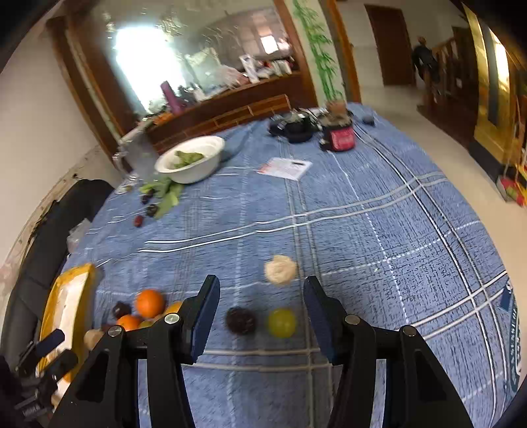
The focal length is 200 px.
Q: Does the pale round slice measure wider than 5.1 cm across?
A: No.
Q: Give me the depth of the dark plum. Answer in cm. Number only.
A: 16.0
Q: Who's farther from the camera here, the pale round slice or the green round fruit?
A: pale round slice
